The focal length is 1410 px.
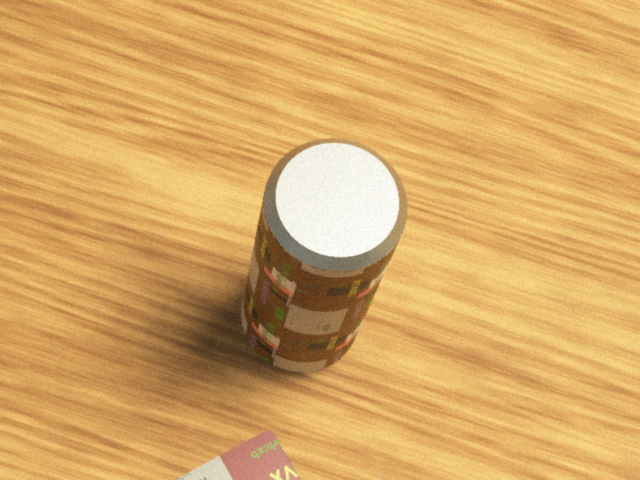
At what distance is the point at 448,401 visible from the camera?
0.628 meters

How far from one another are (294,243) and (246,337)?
129 millimetres

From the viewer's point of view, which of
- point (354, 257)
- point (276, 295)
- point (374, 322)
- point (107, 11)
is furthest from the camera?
point (107, 11)

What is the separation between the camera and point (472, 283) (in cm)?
65.1

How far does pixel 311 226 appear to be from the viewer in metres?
0.506

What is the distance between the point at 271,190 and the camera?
1.676ft

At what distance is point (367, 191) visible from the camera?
0.513m

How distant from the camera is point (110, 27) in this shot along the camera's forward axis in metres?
0.679

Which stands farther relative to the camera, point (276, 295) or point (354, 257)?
point (276, 295)

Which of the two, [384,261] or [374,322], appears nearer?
[384,261]

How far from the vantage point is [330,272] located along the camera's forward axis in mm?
506

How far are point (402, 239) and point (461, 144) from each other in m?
0.059

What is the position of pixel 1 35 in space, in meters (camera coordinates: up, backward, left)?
(0.097, -0.670, 0.151)

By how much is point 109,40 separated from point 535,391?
260 millimetres

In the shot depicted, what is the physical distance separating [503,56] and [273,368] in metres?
0.199

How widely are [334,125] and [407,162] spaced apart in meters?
0.039

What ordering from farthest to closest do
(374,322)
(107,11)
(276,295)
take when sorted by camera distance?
(107,11), (374,322), (276,295)

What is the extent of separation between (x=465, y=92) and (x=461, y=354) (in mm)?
134

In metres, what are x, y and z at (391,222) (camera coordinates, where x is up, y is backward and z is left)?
(0.006, -0.510, -0.026)

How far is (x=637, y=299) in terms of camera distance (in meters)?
0.657

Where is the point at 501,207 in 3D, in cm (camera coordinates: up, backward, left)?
(1.5, -66.7, -8.6)

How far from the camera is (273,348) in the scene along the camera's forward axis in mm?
600
